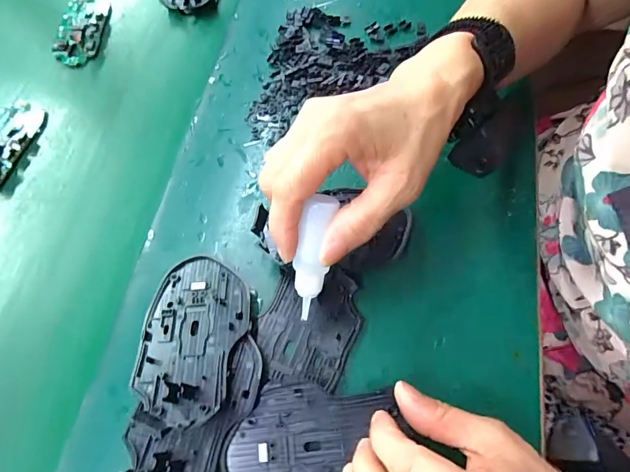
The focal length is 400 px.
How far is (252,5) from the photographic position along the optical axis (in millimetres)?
422

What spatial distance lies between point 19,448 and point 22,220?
6.76 inches

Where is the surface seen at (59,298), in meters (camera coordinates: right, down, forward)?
(-0.199, 0.049, 0.312)

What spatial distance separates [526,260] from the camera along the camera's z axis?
30.3 centimetres

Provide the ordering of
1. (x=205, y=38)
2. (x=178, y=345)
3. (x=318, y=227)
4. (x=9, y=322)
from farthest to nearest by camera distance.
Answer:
1. (x=205, y=38)
2. (x=9, y=322)
3. (x=178, y=345)
4. (x=318, y=227)

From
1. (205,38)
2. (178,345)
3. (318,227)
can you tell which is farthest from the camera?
(205,38)

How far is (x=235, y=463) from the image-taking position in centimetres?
24.1

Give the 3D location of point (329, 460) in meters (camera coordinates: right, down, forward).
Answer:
(0.009, 0.136, 0.241)

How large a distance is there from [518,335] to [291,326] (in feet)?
0.521

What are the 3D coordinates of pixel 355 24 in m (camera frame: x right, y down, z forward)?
(0.040, -0.210, 0.399)

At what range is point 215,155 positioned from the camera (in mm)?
338

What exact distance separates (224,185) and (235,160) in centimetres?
2.5

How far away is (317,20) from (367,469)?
389 millimetres

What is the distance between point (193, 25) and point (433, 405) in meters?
0.417

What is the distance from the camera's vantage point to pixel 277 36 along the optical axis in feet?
1.295

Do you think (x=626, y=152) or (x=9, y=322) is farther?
(x=9, y=322)

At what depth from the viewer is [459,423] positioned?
0.219 metres

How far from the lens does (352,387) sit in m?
0.261

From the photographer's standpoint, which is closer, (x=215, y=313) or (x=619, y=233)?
(x=619, y=233)

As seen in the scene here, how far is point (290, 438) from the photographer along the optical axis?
0.246 metres

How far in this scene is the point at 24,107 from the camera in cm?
37.6

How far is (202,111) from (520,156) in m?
0.278
